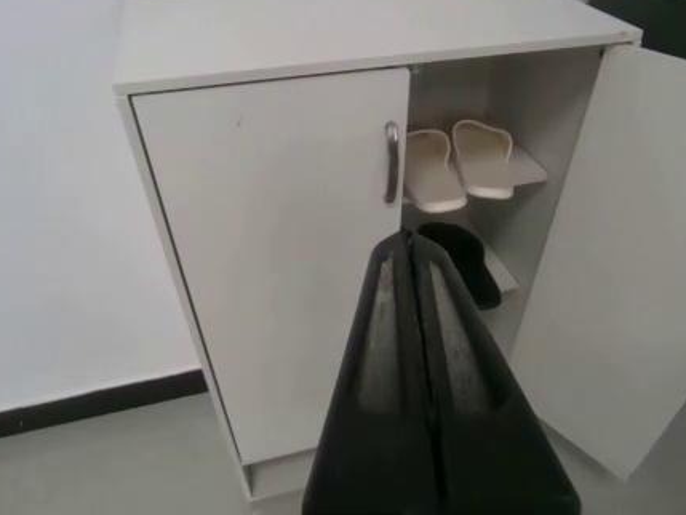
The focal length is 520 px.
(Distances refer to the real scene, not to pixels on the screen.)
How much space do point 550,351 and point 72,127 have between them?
0.809 metres

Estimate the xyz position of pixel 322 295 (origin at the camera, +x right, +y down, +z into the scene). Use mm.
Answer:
(-25, 48, 666)

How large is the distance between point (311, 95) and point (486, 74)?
50.0cm

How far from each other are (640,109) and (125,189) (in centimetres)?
72.8

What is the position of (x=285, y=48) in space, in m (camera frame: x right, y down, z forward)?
(-0.053, -0.195, 0.496)

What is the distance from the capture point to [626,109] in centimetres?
59.5

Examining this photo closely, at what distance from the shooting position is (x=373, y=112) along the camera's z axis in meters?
0.521

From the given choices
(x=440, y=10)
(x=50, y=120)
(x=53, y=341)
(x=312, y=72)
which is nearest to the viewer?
(x=312, y=72)

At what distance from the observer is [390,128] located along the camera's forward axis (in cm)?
53.3

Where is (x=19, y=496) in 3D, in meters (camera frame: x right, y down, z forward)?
(-0.621, 0.462, 1.010)

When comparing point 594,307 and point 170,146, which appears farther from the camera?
point 594,307

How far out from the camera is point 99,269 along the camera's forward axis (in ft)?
2.994

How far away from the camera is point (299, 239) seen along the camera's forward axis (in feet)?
1.955

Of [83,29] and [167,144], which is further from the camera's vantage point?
[83,29]

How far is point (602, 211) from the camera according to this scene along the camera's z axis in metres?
0.678

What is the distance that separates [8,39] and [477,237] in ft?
2.575

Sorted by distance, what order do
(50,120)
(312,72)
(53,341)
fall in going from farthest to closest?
(53,341), (50,120), (312,72)

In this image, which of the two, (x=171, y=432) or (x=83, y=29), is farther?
(x=171, y=432)

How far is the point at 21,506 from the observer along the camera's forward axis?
3.274ft

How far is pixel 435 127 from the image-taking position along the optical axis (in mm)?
900

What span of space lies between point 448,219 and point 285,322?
1.518 ft

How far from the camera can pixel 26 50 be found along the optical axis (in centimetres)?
68.5

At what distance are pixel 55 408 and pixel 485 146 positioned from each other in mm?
984
